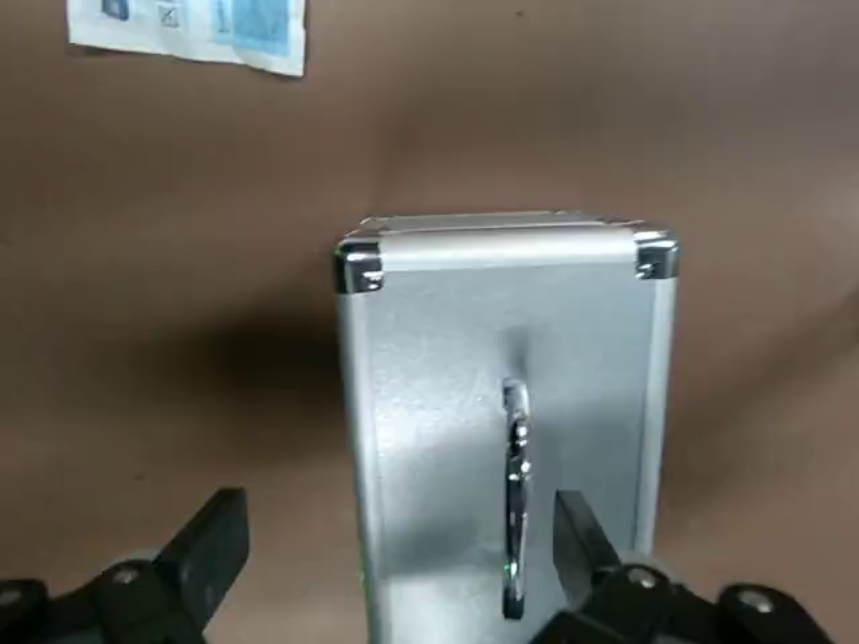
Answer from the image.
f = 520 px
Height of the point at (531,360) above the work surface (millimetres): 154
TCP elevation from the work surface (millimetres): 246
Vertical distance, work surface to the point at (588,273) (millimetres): 155
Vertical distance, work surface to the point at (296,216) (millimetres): 0
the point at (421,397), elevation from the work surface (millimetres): 155
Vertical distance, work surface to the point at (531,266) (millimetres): 154
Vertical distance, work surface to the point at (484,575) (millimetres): 152
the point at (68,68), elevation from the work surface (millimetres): 0
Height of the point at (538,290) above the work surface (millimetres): 154
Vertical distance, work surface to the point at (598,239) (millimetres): 152
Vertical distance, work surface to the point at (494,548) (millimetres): 153
